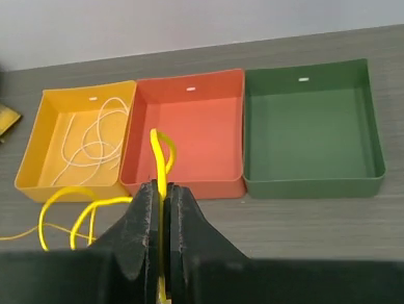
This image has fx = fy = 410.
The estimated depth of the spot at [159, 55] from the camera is 81 cm.
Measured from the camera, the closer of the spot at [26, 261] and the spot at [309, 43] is the spot at [26, 261].
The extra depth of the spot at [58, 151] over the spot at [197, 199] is 10 cm.
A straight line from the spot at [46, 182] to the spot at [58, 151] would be 6 cm long.
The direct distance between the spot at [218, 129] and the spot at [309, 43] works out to 24 cm.
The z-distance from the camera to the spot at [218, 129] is 68 cm.
